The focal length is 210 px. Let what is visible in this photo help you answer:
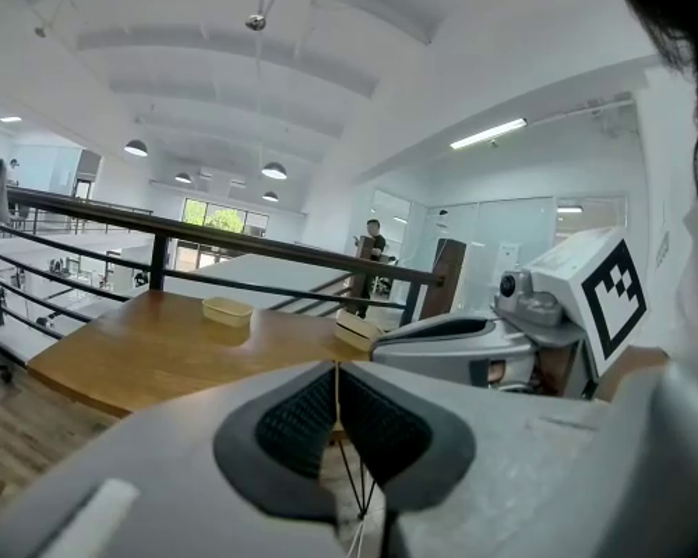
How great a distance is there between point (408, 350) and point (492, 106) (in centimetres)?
160.1

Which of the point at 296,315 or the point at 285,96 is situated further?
the point at 285,96

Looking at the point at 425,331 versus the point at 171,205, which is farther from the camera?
the point at 171,205

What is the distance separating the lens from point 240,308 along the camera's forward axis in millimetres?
693

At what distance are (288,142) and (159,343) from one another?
505.3 centimetres

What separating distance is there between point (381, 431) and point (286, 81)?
4071 millimetres

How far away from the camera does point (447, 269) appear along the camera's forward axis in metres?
1.32

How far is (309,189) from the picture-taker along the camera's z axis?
16.689 ft

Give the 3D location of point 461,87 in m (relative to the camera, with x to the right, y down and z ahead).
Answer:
(0.892, -1.424, 1.123)

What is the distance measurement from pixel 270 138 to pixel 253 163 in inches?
49.49

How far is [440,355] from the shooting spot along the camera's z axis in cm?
13.2

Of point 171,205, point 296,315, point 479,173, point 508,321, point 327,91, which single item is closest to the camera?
point 508,321

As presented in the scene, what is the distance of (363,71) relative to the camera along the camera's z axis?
2.18 m

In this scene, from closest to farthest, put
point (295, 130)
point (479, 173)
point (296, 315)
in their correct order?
1. point (296, 315)
2. point (479, 173)
3. point (295, 130)

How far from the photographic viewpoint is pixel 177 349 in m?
0.40

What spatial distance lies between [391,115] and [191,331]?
2791 mm

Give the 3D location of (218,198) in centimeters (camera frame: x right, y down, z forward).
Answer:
(-370.0, -223.0, 504.4)

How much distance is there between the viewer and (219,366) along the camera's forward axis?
1.322 feet

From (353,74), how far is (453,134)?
2196mm

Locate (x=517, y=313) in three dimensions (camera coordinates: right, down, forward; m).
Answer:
(0.137, 0.031, 0.149)

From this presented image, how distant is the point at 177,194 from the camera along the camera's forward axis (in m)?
4.66

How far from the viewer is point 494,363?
13.1 cm

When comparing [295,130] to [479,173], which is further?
[295,130]
